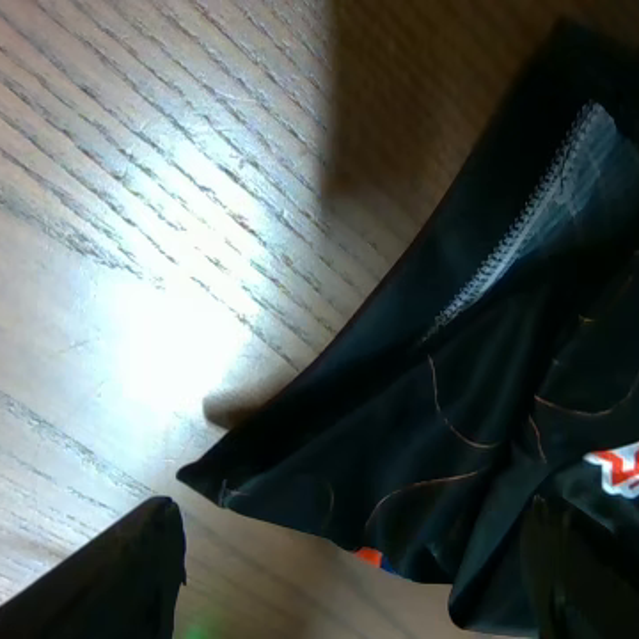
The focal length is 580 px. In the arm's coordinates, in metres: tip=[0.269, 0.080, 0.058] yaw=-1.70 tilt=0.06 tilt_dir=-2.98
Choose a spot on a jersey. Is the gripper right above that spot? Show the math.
Jersey: at (634, 304)
Where the gripper would land: (346, 316)
Gap right in the image ≈ 0.070 m
Gap up in the image ≈ 0.012 m
Image right, in the arm's axes = (cos(yaw), sin(yaw)) = (cos(-1.70), sin(-1.70)) = (-0.129, -0.992)
Image up, in the arm's axes = (-sin(yaw), cos(yaw)) = (0.992, -0.129)
Move = gap right × image right + gap up × image up = 0.070 × (-0.129, -0.992) + 0.012 × (0.992, -0.129) = (0.003, -0.071) m
New position = tip + move = (0.269, 0.080) + (0.003, -0.071) = (0.272, 0.009) m
Length of the move = √(0.003² + (-0.071)²) = 0.071 m
Lined up (within 0.02 m)? 0.071 ≥ 0.02, so no
